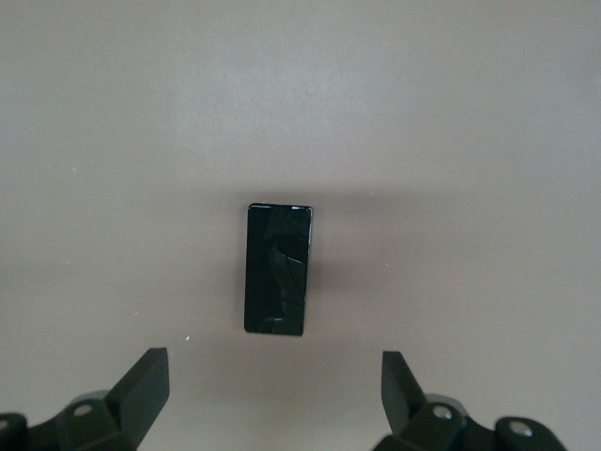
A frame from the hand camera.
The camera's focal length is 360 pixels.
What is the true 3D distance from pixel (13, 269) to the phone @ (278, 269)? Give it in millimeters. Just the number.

314

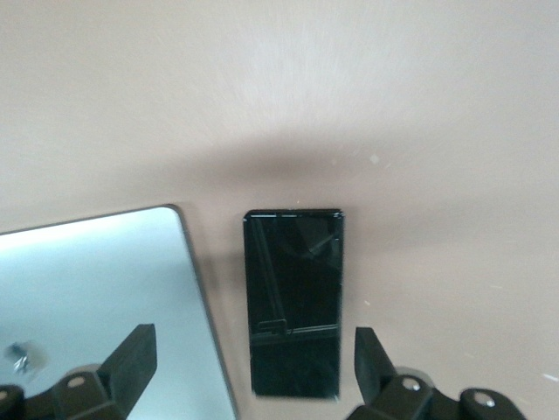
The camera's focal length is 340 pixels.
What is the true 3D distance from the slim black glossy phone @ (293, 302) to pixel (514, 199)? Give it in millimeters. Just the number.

170

